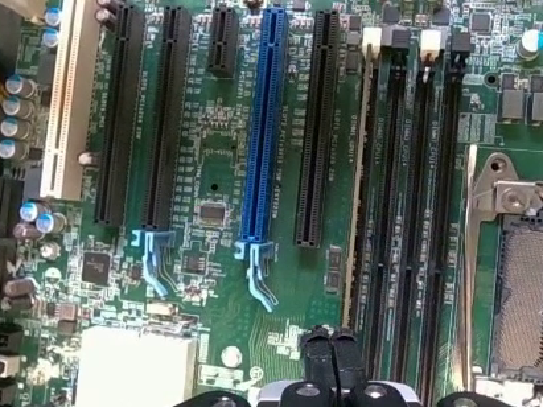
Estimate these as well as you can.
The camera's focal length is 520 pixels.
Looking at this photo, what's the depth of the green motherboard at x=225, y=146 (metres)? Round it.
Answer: 0.21 metres.
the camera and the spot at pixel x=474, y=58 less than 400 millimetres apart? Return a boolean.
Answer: true
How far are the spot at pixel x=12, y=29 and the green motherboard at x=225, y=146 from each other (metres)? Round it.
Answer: Approximately 0.11 metres.
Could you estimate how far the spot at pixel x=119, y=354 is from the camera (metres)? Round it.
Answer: 0.20 metres, roughly.
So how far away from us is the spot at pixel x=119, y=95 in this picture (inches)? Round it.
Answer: That's 8 inches.
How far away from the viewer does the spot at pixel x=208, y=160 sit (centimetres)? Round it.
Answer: Its depth is about 21 centimetres.
